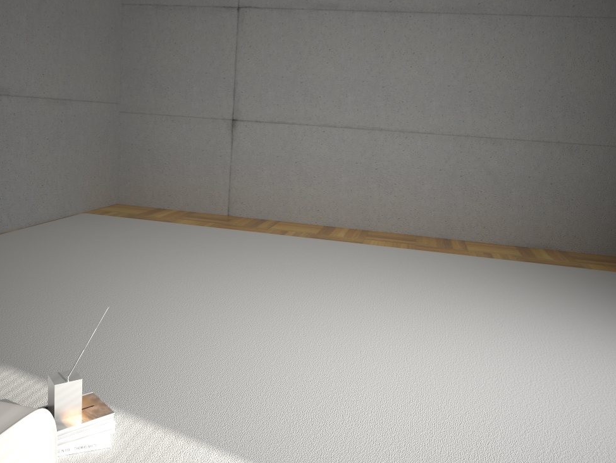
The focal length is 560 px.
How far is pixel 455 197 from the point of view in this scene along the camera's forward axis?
19.2 ft

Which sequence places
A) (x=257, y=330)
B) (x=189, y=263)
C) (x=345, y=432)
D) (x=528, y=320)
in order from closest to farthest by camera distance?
(x=345, y=432) → (x=257, y=330) → (x=528, y=320) → (x=189, y=263)

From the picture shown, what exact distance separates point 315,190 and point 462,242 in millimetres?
1652

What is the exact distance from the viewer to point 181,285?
3774mm

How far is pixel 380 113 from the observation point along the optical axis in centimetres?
585

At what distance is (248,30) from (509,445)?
504cm

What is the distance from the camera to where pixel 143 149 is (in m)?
6.46

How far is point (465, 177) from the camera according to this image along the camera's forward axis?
19.1 feet

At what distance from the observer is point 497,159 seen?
18.7 ft

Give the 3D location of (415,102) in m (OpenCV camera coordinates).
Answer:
(1.12, -1.35, 5.76)

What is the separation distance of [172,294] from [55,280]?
0.81 meters

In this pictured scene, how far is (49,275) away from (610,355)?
3.47 meters

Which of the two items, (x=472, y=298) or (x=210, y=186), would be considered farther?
(x=210, y=186)

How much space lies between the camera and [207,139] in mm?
6286

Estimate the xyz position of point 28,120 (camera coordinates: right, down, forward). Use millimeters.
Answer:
(-2525, -999, 4971)

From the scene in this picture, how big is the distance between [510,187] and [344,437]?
14.0 feet

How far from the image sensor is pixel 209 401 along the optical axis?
7.62ft

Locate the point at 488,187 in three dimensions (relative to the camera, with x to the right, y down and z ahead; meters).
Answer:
(1.87, -0.46, 5.78)

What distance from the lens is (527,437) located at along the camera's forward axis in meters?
2.23

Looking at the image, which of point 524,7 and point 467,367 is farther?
point 524,7

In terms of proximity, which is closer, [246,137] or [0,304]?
[0,304]

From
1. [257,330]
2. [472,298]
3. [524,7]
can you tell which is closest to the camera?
[257,330]

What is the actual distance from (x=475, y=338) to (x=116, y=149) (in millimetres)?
4837
